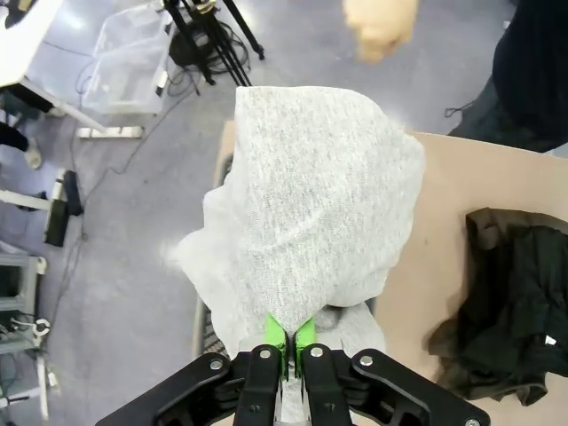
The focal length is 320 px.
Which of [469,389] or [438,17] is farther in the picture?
[438,17]

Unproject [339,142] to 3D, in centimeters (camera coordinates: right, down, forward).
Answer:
(2.3, -2.9, 12.5)

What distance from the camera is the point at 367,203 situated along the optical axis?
0.128m

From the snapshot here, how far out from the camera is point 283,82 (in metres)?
1.518

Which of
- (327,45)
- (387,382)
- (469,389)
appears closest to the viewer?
(387,382)

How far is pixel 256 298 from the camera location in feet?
0.432

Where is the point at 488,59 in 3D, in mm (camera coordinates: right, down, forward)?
(1147, -865, 1377)

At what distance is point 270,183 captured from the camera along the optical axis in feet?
0.402

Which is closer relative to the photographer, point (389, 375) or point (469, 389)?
point (389, 375)

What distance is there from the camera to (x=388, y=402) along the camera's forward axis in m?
0.086

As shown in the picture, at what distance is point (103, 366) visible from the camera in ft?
4.855

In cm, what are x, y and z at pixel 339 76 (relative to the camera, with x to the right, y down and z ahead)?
(28.2, -68.8, 148.0)

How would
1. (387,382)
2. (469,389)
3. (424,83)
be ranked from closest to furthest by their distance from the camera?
1. (387,382)
2. (469,389)
3. (424,83)

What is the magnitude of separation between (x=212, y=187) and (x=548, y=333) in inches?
55.65

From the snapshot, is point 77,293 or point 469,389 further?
point 77,293

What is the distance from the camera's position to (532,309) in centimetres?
33.1

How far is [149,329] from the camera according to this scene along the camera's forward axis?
1.461 meters

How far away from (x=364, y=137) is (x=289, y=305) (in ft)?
0.244

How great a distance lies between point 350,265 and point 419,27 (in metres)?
1.855

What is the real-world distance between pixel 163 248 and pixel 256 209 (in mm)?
1507

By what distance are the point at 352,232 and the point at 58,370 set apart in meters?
2.263

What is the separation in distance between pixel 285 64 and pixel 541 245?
148.6 centimetres

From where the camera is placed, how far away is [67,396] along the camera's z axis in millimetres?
1496
